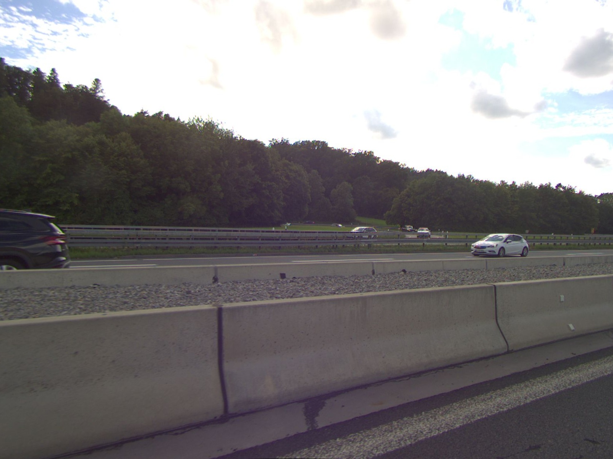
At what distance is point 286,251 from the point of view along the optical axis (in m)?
21.7

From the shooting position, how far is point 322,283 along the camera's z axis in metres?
5.74

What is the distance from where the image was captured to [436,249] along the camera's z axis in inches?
1052

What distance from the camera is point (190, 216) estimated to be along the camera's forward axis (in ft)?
162

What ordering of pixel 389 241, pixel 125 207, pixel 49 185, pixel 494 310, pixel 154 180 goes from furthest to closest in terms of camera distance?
pixel 154 180 → pixel 125 207 → pixel 49 185 → pixel 389 241 → pixel 494 310

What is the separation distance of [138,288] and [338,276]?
3.17 meters

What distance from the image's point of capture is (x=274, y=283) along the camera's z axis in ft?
17.9

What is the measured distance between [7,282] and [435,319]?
5179 millimetres

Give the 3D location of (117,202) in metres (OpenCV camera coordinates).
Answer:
(-21.42, -2.93, 41.96)

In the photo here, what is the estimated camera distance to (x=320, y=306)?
376 cm

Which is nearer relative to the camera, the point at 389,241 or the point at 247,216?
the point at 389,241

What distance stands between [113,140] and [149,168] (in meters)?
4.93

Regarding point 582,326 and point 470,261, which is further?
point 470,261

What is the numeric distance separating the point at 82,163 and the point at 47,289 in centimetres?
4298

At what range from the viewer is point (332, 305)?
3.85 m

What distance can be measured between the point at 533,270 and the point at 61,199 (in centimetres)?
4381

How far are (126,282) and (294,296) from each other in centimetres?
245

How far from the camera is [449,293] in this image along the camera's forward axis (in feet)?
15.6

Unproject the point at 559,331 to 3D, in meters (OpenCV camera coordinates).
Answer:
(3.85, 1.51, 5.86)

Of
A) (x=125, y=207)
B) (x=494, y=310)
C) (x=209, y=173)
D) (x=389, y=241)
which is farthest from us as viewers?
(x=209, y=173)

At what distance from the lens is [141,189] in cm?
4568

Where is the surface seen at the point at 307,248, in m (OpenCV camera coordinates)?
(0.01, 1.12, 22.70)

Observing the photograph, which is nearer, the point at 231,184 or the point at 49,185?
the point at 49,185
